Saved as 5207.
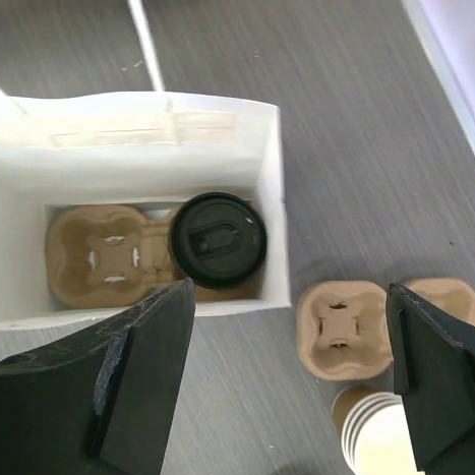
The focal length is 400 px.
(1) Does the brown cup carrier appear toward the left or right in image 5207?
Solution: right
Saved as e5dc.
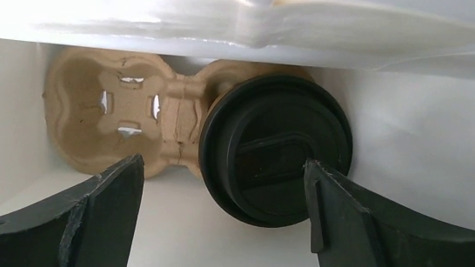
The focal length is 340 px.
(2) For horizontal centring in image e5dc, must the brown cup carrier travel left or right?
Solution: right
